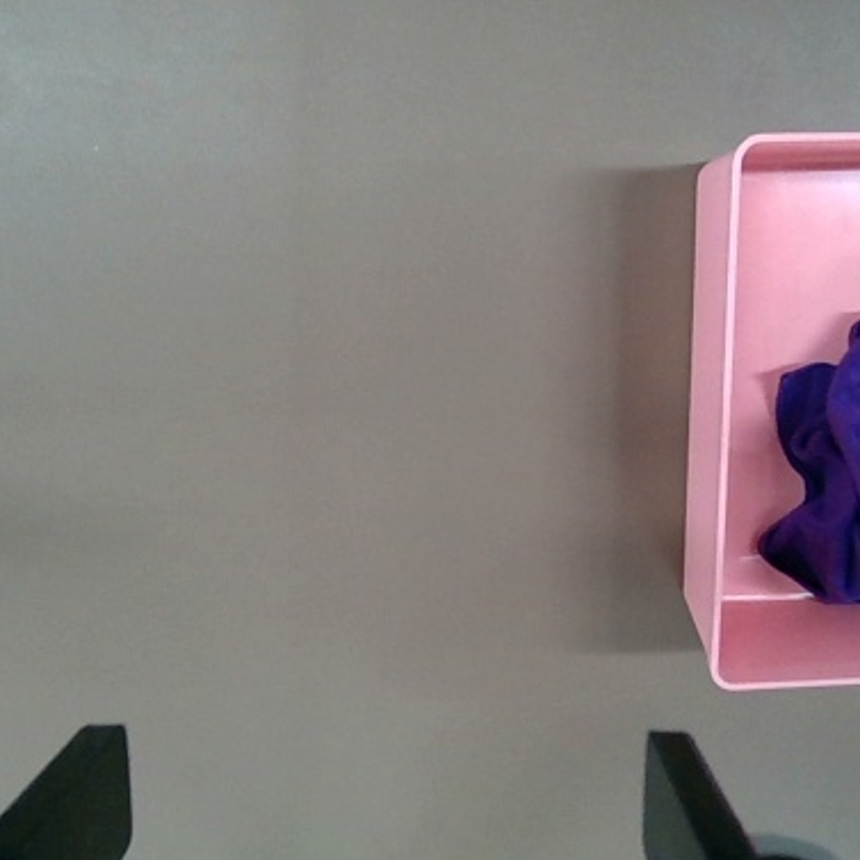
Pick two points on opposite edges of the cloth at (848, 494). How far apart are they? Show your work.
Physical size ≈ 15.4 cm
Edges: (841, 358), (854, 602)
Size in pixels = √((854 - 841)² + (602 - 358)²) = 244 px
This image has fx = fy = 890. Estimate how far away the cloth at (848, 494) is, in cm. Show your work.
Distance = focal length × physical size / size in pixels = 890 × 15.4 / 244 = 56.2 cm
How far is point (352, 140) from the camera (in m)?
0.547
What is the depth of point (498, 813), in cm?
67.0
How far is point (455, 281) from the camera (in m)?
0.569
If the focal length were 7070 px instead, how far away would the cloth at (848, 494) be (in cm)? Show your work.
Distance = focal length × physical size / size in pixels = 7070 × 15.4 / 244 = 446.2 cm
